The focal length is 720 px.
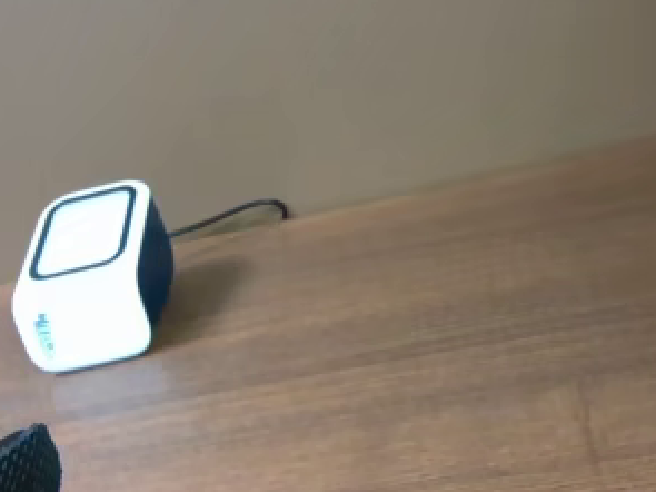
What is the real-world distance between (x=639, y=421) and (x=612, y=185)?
25.7 centimetres

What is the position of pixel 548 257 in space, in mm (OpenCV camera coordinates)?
(149, 8, 478)

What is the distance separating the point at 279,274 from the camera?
563 millimetres

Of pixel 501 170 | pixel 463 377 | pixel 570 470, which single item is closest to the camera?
pixel 570 470

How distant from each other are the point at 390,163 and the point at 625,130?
0.205m

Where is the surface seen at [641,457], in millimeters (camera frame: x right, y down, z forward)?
(140, 94, 314)

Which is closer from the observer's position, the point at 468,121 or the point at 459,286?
the point at 459,286

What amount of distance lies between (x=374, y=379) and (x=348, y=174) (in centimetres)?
25.2

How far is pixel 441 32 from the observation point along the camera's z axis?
563 mm

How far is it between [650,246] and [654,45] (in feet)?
0.657

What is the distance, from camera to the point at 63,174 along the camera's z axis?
2.126 feet

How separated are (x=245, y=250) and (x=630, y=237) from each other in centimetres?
31.1

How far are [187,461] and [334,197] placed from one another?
11.64 inches

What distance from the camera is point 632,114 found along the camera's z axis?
1.919 feet

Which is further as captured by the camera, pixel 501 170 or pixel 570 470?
pixel 501 170

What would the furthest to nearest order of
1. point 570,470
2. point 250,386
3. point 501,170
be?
1. point 501,170
2. point 250,386
3. point 570,470

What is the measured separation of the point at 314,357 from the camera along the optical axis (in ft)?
1.492

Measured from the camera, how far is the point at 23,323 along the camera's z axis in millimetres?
512

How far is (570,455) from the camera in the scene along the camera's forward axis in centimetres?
32.8

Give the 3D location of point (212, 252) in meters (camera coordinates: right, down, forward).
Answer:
(-0.097, 0.005, 0.635)

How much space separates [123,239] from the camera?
524 mm

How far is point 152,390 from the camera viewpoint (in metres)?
0.476
